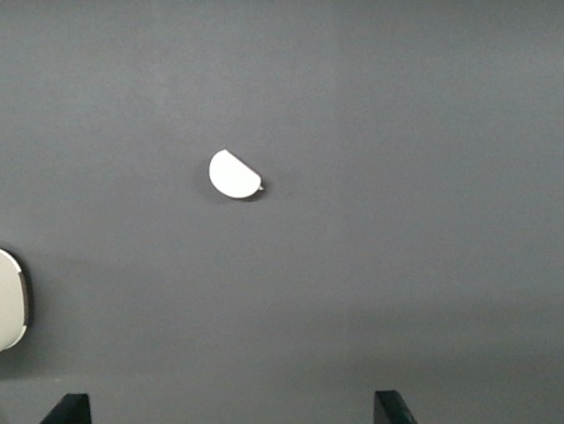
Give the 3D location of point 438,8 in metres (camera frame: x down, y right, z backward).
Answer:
(-0.236, 0.180, -0.580)

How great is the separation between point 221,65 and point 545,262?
0.462m

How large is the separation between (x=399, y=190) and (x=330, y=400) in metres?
0.283

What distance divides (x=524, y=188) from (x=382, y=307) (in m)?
0.224

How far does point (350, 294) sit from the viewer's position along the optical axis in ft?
1.992

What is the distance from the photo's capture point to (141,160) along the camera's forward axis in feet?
1.953

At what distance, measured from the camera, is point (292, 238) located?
602mm

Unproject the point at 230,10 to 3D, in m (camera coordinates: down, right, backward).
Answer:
(-0.236, -0.061, -0.581)

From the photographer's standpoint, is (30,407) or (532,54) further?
(30,407)

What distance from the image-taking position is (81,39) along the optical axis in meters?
0.583

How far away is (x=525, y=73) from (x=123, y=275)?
54.6cm

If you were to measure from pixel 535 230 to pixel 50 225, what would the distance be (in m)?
0.603

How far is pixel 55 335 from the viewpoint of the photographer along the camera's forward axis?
24.14 inches

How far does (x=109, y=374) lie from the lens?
2.026ft

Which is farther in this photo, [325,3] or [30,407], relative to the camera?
[30,407]

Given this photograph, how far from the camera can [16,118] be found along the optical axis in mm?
591

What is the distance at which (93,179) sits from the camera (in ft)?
1.958

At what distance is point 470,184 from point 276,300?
276 mm

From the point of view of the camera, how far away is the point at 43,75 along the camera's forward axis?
23.09 inches

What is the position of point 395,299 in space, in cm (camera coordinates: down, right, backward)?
(11.0, 14.2, -60.7)
